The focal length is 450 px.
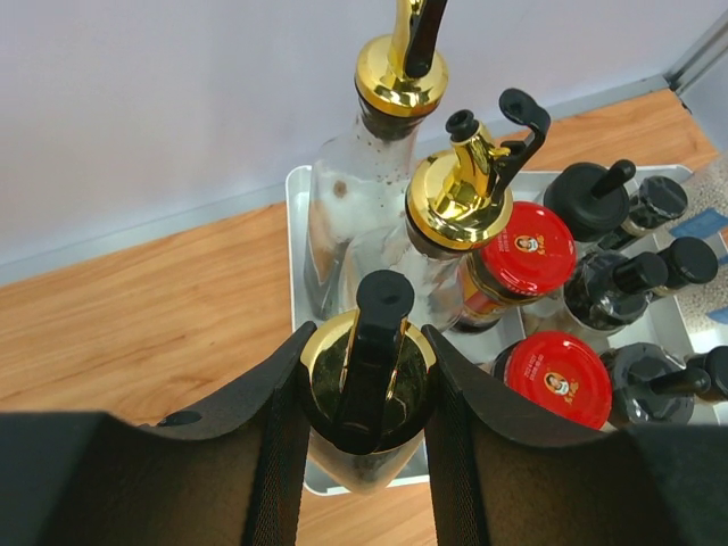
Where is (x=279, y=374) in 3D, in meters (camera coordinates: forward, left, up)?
(0.099, 0.021, -0.022)

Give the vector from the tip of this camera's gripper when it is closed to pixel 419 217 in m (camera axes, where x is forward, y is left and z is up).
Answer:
(-0.004, -0.017, 0.039)

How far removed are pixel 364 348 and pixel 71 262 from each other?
39.3 cm

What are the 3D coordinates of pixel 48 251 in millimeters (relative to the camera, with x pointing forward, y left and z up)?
(394, 290, 22)

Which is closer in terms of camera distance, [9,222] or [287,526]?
[287,526]

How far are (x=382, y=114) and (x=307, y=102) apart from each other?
216mm

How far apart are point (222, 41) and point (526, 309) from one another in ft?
1.033

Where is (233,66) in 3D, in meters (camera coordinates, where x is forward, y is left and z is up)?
(0.300, 0.094, 0.143)

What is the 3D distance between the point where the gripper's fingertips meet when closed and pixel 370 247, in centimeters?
6.6

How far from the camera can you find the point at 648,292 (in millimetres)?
319

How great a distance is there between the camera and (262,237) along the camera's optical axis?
16.33 inches

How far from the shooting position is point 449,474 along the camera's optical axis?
0.092 m

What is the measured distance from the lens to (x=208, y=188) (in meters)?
0.413

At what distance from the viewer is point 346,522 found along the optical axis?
0.343m

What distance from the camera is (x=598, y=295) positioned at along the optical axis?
0.314 metres

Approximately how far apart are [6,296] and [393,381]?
39.8cm

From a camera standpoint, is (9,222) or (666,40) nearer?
(9,222)

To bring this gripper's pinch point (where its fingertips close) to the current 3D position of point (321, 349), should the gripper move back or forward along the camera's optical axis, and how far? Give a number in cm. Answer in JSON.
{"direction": "back", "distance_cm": 3.4}

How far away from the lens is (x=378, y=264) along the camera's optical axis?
0.631 ft

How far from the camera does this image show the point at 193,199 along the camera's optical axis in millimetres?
418

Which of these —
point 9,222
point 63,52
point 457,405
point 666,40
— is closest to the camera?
point 457,405

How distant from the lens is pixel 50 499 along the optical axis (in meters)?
0.031

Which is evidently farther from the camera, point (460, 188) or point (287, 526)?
point (460, 188)

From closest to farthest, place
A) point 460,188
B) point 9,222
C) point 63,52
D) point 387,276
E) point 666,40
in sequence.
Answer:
point 387,276, point 460,188, point 63,52, point 9,222, point 666,40

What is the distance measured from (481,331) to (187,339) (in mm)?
254

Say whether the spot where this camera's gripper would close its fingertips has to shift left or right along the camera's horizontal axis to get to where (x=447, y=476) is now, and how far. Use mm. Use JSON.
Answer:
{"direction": "right", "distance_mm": 18}

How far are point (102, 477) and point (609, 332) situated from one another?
0.360 m
